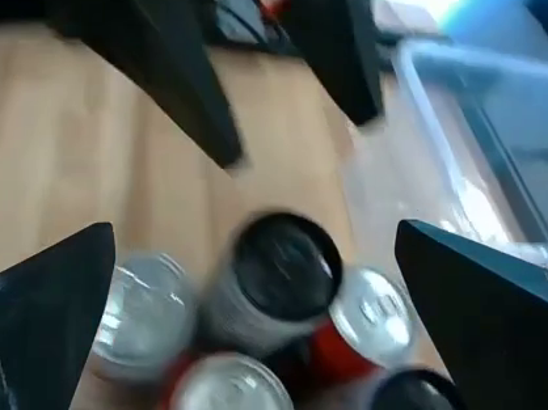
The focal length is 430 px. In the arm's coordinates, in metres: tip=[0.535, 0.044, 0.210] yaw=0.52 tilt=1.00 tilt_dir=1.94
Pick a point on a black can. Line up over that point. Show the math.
Black can: pixel (275, 270)
Where the gripper would land: (189, 351)
Gap right in the image ≈ 0.033 m
Gap up in the image ≈ 0.029 m
Image right, in the arm's axes = (cos(yaw), sin(yaw)) = (cos(0.52), sin(0.52)) = (0.868, 0.497)
Image up, in the arm's axes = (-sin(yaw), cos(yaw)) = (-0.497, 0.868)
Move = gap right * image right + gap up * image up = 0.033 * (0.868, 0.497) + 0.029 * (-0.497, 0.868) = (0.014, 0.042) m
Target = tip + move = (0.535, 0.044) + (0.014, 0.042) = (0.549, 0.086) m
Distance to move = sqrt(0.014^2 + 0.042^2) = 0.044 m
Lined up before the move (within 0.02 m)? 0.044 >= 0.02, so no
